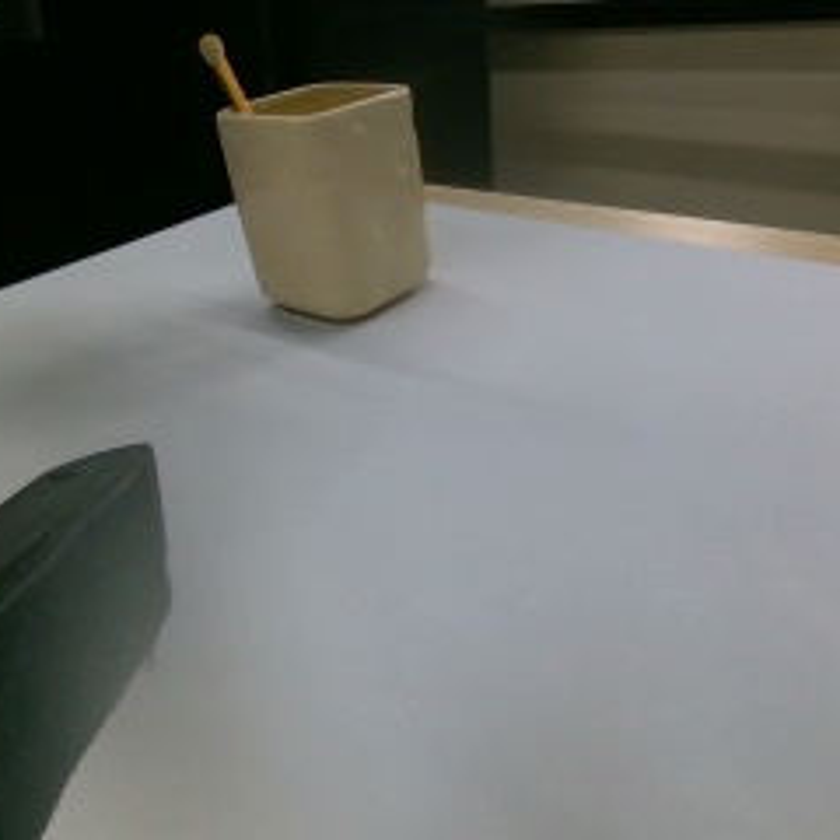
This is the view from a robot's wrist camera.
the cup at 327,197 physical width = 9.8 centimetres
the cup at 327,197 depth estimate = 37.6 centimetres
